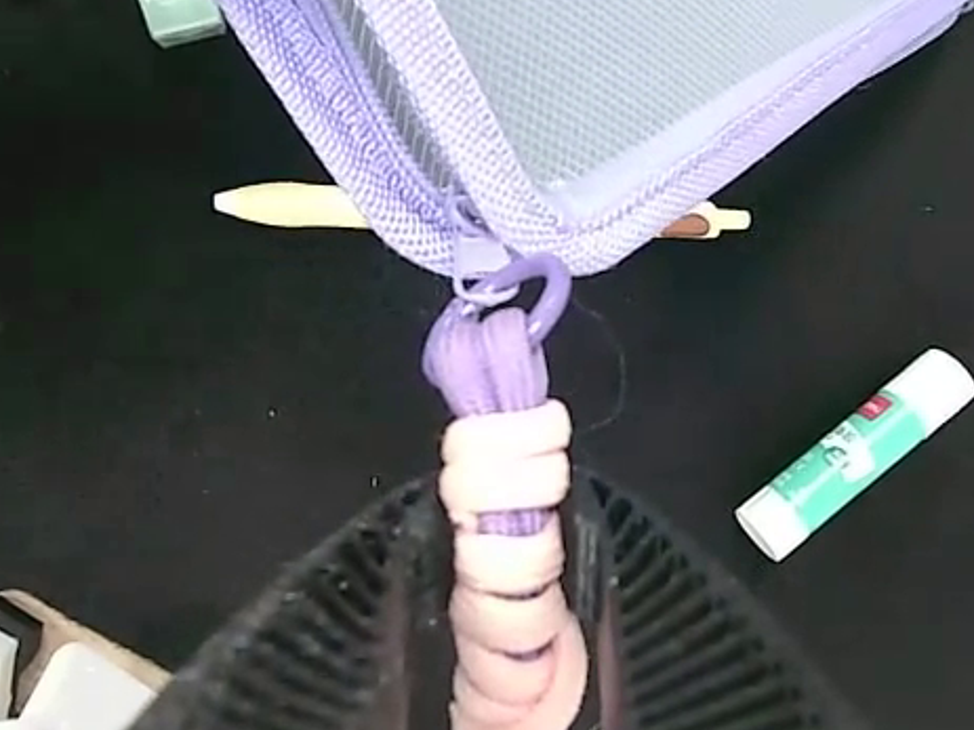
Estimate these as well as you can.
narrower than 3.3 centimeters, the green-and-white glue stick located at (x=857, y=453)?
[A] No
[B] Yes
[B] Yes
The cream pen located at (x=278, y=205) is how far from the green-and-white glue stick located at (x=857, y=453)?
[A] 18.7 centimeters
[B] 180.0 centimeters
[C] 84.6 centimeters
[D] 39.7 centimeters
[A] 18.7 centimeters
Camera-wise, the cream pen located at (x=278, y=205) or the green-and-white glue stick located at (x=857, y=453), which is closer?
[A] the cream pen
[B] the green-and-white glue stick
[A] the cream pen
